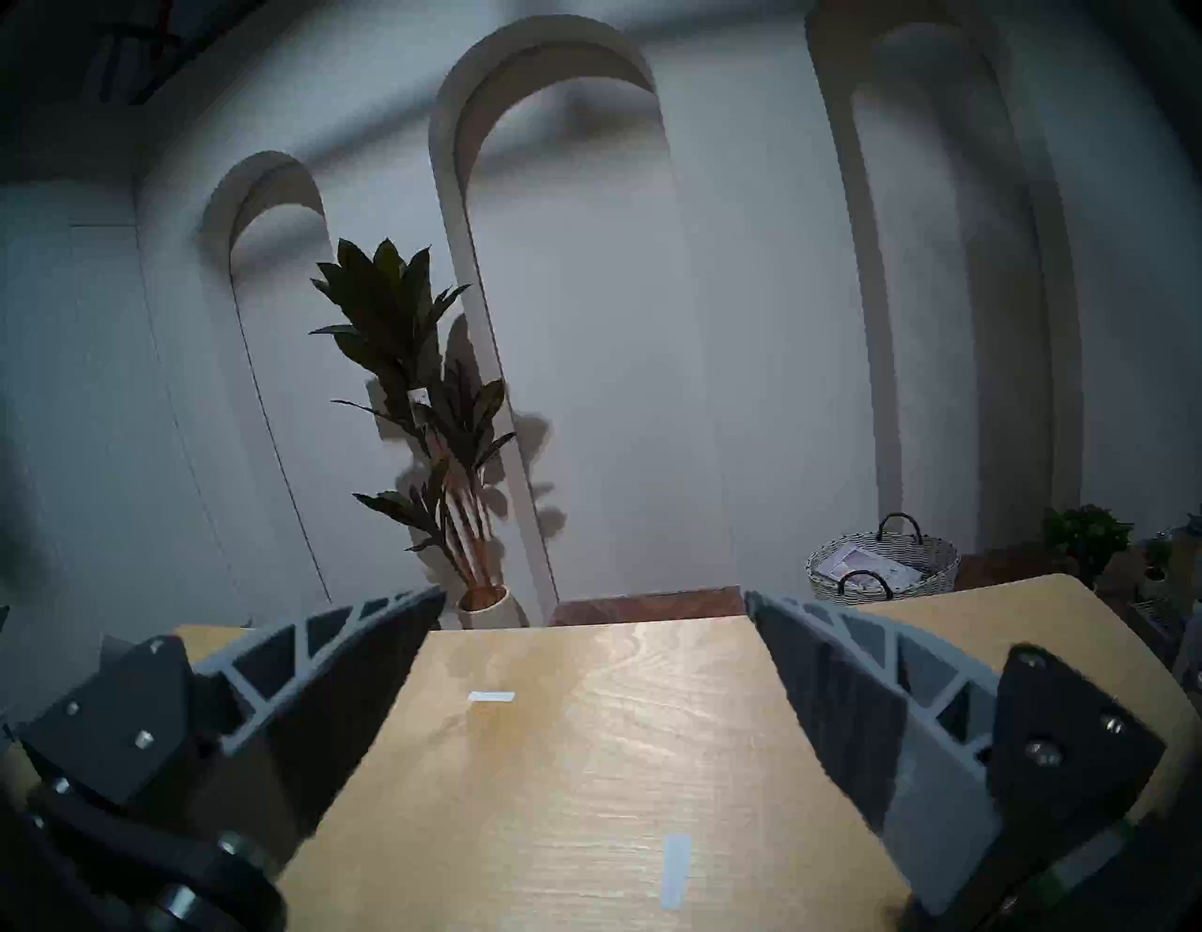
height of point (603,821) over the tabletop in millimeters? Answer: 0
